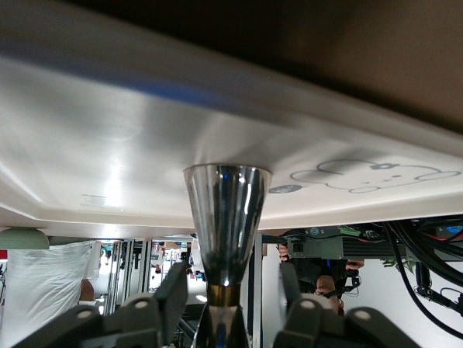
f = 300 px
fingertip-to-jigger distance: 68 millimeters
